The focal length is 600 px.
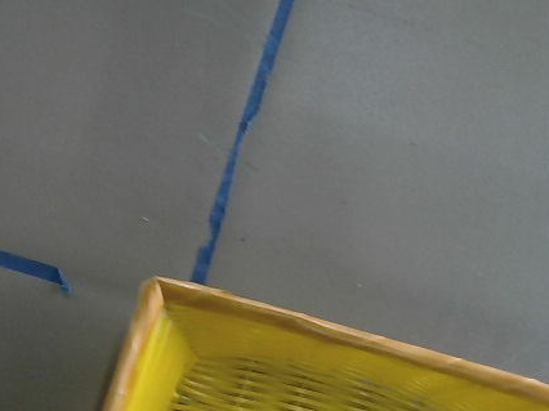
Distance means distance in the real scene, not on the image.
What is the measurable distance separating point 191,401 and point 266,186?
0.149 metres

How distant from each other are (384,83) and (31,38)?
0.840 ft

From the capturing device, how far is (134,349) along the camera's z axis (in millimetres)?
318

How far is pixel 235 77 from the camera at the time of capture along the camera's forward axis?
0.424 m

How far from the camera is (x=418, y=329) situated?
1.340ft

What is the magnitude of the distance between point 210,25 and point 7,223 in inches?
7.87

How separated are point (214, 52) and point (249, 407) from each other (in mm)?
244

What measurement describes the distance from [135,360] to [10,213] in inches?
5.83

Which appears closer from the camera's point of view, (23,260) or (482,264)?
(23,260)

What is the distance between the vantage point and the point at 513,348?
414 mm

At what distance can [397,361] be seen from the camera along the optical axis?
13.41 inches

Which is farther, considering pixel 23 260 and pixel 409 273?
pixel 409 273

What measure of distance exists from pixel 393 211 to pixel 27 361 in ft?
0.863

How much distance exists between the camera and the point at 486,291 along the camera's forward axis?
418mm

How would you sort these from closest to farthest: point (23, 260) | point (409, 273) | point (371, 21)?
point (23, 260) < point (409, 273) < point (371, 21)

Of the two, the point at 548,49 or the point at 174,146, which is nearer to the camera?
the point at 174,146

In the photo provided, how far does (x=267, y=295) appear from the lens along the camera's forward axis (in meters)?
0.401

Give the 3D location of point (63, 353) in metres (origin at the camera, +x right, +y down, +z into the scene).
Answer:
(-0.136, 0.096, 0.381)

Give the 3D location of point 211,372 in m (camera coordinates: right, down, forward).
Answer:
(-0.040, 0.106, 0.379)

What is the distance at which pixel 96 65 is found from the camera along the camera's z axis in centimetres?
41.4

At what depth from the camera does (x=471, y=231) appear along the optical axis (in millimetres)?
423

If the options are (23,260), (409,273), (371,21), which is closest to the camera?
(23,260)

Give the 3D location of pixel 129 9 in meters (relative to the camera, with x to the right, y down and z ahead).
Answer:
(-0.106, -0.143, 0.424)
